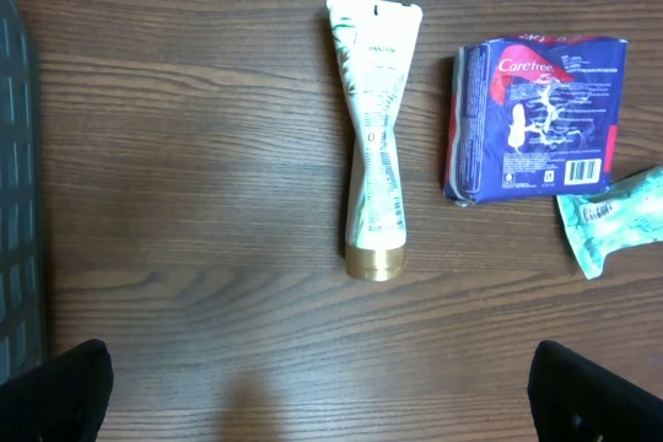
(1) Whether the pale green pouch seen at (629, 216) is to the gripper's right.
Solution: Yes
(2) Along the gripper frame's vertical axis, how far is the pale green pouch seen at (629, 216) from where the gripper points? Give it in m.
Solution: Down 0.080 metres.
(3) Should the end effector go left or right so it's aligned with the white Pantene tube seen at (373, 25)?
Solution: right
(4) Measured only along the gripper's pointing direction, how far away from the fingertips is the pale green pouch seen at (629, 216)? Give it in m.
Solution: Approximately 0.253 metres.
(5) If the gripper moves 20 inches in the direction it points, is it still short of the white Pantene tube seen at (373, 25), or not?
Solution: No
